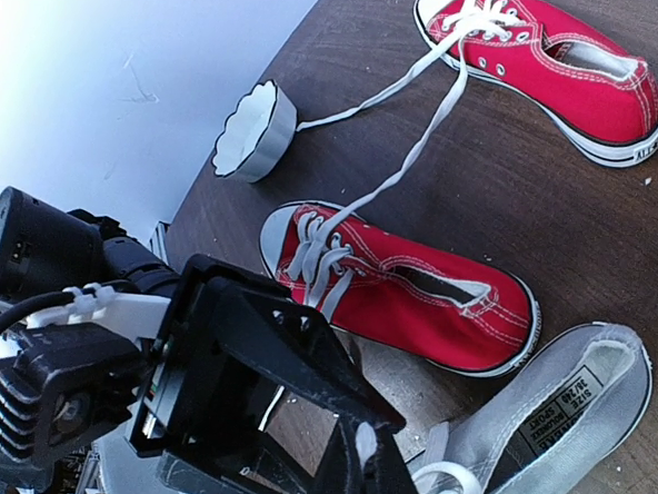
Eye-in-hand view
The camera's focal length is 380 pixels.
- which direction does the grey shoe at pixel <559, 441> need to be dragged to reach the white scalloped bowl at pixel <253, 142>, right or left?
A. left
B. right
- A.
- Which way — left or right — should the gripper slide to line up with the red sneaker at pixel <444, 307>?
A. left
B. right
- B.
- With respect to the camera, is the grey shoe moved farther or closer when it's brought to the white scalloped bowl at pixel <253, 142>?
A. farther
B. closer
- A.
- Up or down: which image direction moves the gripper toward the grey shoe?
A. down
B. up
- A.
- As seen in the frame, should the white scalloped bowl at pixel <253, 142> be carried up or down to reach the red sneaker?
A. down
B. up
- A.
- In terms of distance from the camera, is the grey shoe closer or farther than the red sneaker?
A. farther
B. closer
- B.
